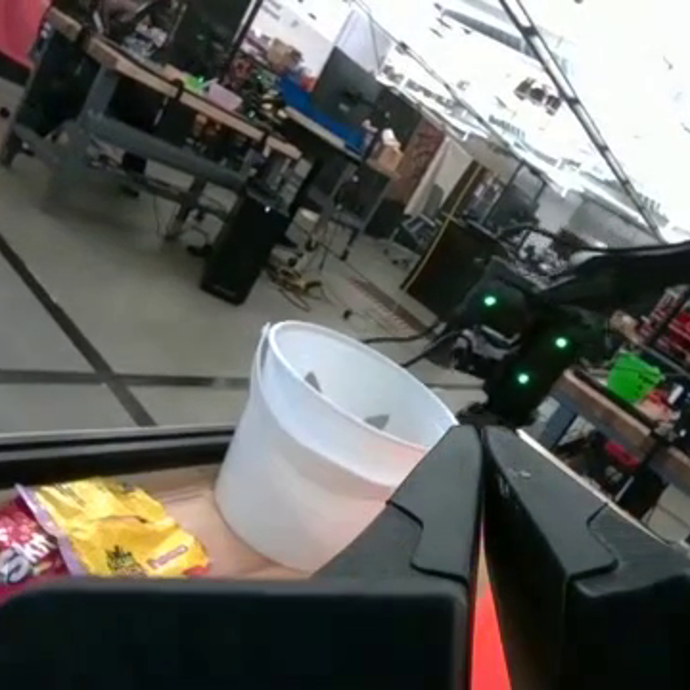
[INFO] the white cup at pixel (322, 451) sideways distance from gripper: left by 2.8 inches
[INFO] jaw alignment to the yellow packet at pixel (117, 531): left by 6.7 inches, down by 5.6 inches
[INFO] sensor-to-white cup at pixel (322, 451) distance: 13.9 inches
